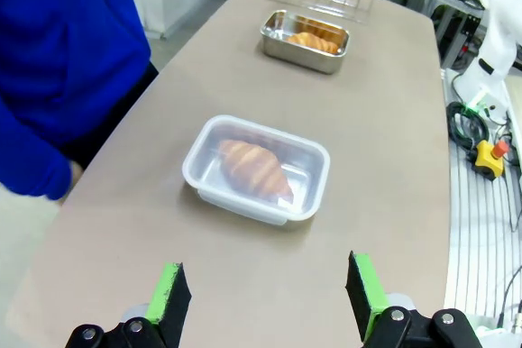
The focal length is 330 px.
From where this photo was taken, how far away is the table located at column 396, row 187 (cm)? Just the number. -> 52.4
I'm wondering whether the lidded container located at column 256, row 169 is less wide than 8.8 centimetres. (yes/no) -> no
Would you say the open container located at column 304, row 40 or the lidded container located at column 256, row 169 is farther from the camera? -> open container
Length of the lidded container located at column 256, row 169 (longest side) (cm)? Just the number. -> 19.7
